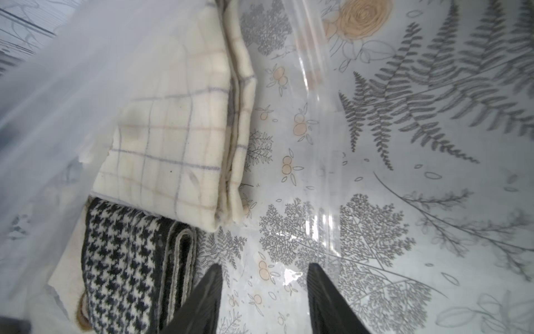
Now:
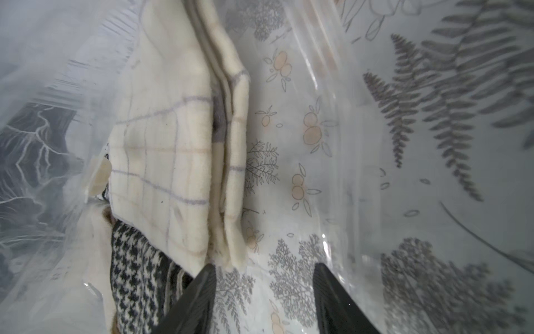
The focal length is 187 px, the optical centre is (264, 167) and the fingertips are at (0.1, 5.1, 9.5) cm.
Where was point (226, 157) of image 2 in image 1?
[232, 138]
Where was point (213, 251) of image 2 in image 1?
[219, 209]
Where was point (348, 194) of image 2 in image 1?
[322, 169]
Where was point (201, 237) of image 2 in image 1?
[213, 195]
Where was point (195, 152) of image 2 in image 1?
[214, 130]
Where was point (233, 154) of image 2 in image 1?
[240, 136]
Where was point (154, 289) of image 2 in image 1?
[149, 252]
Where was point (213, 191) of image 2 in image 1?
[223, 162]
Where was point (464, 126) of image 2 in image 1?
[387, 129]
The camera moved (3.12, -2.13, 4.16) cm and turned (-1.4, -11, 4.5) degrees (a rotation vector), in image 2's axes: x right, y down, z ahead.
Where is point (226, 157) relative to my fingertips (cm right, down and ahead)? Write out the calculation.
Match in image 1: (232, 138)
Lens distortion: small
Without the rotation = (232, 138) rotated by (1.4, 11, -4.5) degrees = (266, 135)
Disparity in x = 266 - 226 = 40 px
Pixels from centre = 266 - 264 = 2 px
Depth = (focal length * move right - pixels from centre * move ahead) / disparity = (187 * 3.12 - 2 * 4.16) / 40 = (583.44 - 8.32) / 40 = 575.12 / 40 = 14.4 cm
Right of the camera = (x - centre x) * depth / focal length = (226 - 264) * 14.4 / 187 = -2.9 cm
Down from the camera = (y - centre y) * depth / focal length = (157 - 167) * 14.4 / 187 = -0.8 cm
Offset = (right, down, depth) - fingertips = (-2.9, -0.8, 14.4) - (0.1, 5.1, 9.5) = (-3.0, -5.9, 4.9) cm
Between the fingers? no
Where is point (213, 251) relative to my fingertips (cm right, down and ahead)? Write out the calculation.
Match in image 1: (219, 209)
Lens distortion: small
Without the rotation = (219, 209) rotated by (1.4, 11, -4.5) degrees = (259, 205)
Disparity in x = 259 - 213 = 46 px
Pixels from centre = 259 - 264 = -5 px
Depth = (focal length * move right - pixels from centre * move ahead) / disparity = (187 * 3.12 - (-5) * 4.16) / 46 = (583.44 - (-20.8)) / 46 = 604.24 / 46 = 13.1 cm
Right of the camera ≈ -3.6 cm
Down from the camera ≈ 5.5 cm
Offset = (right, down, depth) - fingertips = (-3.6, 5.5, 13.1) - (0.1, 5.1, 9.5) = (-3.7, 0.4, 3.6) cm
Between the fingers? no
